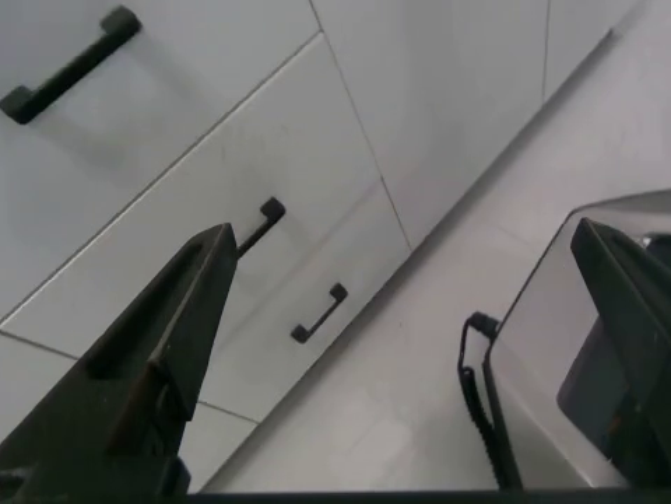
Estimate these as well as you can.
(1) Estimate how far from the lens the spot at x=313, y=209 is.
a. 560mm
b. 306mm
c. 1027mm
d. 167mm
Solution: a. 560mm
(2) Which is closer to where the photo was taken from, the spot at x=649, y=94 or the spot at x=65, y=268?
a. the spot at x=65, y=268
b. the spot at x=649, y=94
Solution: a. the spot at x=65, y=268
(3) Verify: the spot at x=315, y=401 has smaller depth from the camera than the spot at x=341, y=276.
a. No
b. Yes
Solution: a. No
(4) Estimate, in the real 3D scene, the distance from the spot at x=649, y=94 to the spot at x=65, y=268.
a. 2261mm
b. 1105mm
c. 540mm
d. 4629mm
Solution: b. 1105mm
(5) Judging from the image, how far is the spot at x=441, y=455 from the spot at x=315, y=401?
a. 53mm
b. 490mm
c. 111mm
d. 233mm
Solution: d. 233mm
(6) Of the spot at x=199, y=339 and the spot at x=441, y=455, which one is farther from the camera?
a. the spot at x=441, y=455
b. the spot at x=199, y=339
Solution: a. the spot at x=441, y=455
